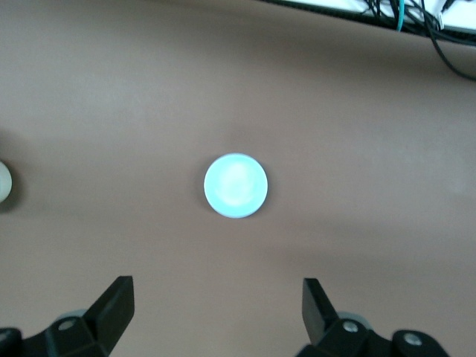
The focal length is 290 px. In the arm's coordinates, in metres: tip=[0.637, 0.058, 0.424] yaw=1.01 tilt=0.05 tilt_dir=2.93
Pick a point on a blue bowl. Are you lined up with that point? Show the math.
Blue bowl: pixel (236, 185)
Spot straight below the gripper: (236, 193)
Error right in the image ≈ 0.000 m
Error up in the image ≈ 0.017 m
Image right, in the arm's axes = (cos(yaw), sin(yaw)) = (cos(1.01), sin(1.01)) = (0.532, 0.847)
Image up, in the arm's axes = (-sin(yaw), cos(yaw)) = (-0.847, 0.532)
Move = error right × image right + error up × image up = 0.000 × (0.532, 0.847) + 0.017 × (-0.847, 0.532) = (-0.014, 0.009) m
Goal = tip + move = (0.637, 0.058) + (-0.014, 0.009) = (0.623, 0.067) m
Length of the move = √((-0.014)² + 0.009²) = 0.017 m
Lined up (within 0.02 m)? 0.017 < 0.02, so yes
